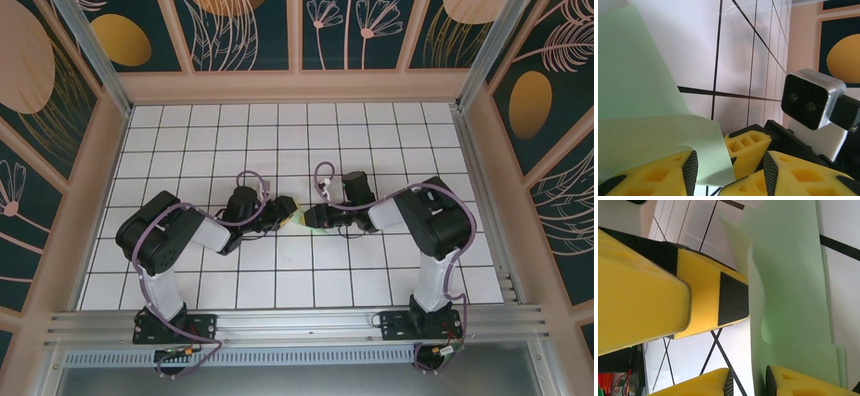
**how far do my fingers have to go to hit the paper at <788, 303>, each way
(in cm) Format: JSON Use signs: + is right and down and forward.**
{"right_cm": 2.1, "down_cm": -2.1, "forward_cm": 3.1}

